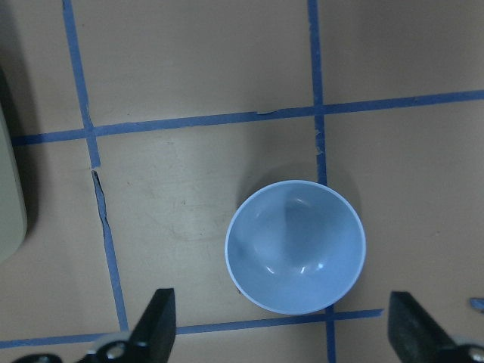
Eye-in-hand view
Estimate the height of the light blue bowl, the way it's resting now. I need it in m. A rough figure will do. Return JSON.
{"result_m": 0.06}
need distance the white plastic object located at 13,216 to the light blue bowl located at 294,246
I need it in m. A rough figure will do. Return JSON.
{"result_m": 0.30}
